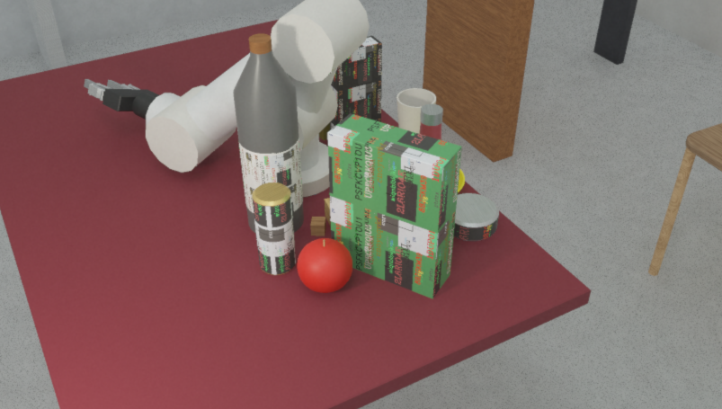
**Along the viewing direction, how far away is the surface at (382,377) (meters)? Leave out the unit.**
0.956

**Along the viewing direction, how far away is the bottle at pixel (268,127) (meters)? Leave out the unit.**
1.055

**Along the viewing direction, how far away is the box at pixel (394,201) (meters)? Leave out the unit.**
1.004

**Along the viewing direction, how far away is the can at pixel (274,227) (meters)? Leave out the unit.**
1.049

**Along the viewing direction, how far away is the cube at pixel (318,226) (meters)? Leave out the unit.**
1.167

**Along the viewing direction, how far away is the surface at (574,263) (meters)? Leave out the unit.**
2.246

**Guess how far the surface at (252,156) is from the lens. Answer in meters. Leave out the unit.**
1.091

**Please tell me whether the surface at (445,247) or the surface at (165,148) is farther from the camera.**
surface at (165,148)

